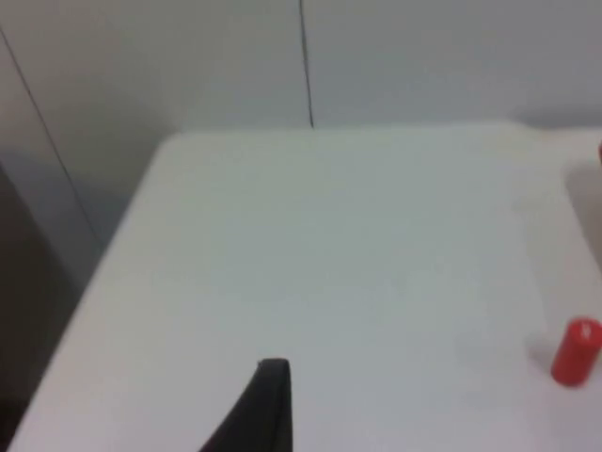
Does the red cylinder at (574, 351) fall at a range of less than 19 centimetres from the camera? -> No
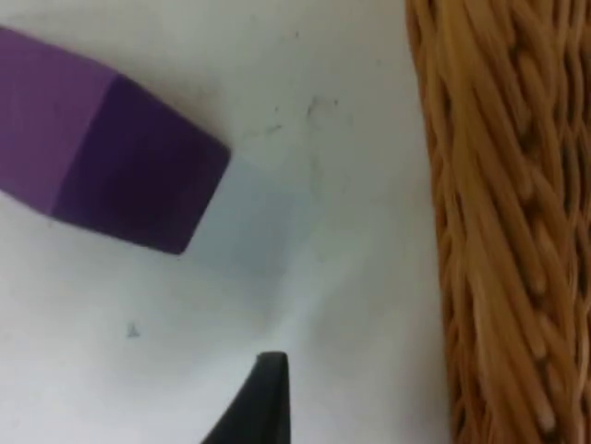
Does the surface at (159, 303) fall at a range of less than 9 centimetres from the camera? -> No
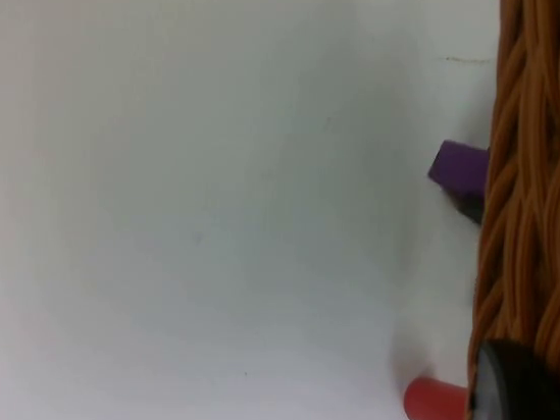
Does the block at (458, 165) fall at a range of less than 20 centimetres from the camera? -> No
